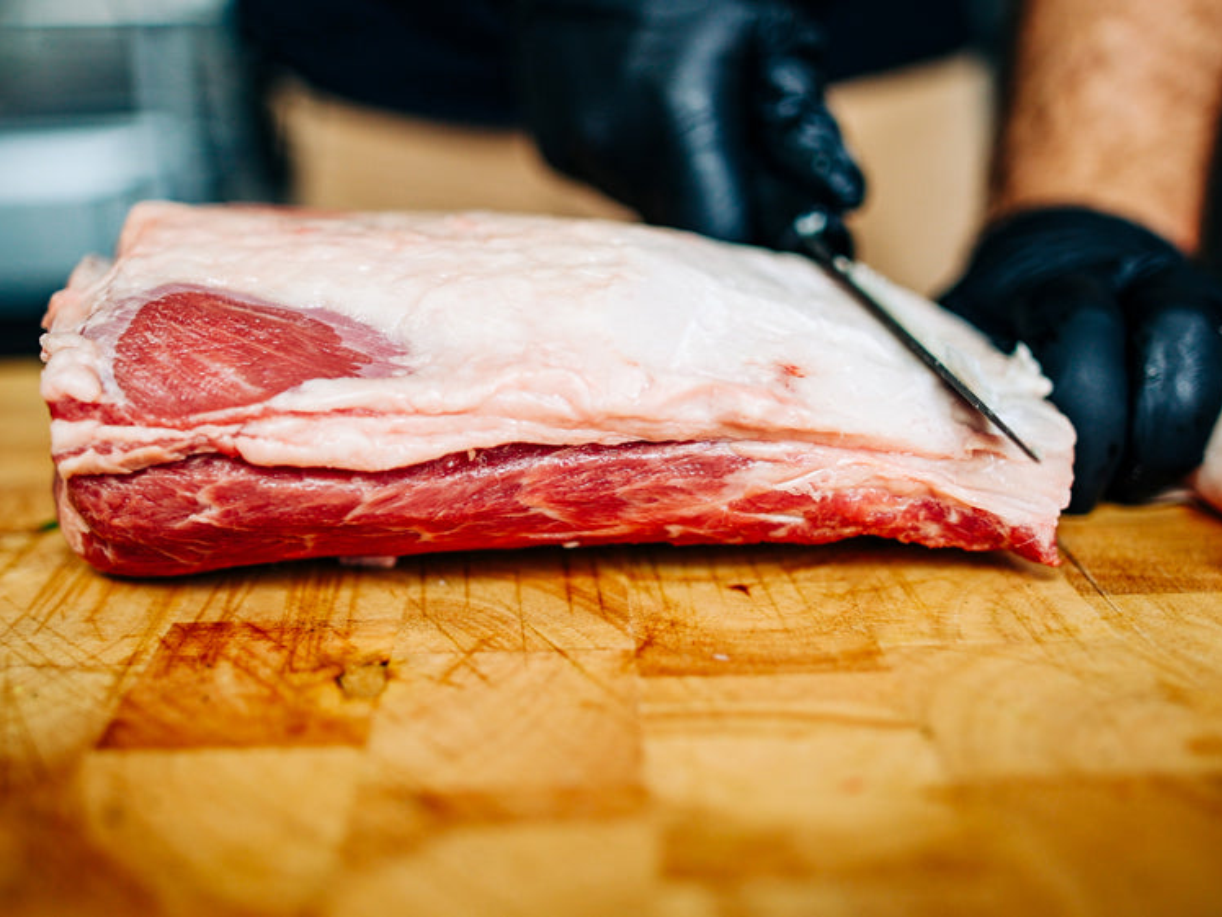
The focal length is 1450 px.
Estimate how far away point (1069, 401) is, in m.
0.38
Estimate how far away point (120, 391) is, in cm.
34.3
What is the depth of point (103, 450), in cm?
34.4
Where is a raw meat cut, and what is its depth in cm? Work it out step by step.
Position in the image: (507, 396)
Opposite edges: (44, 373), (1065, 425)
Span in the image = √((1065 − 44)² + (425 − 373)²) = 1022 px
Real span ≈ 25.2 cm
Depth = focal length × real span / span in the image = 1450 × 25.2 / 1022 = 35.8 cm
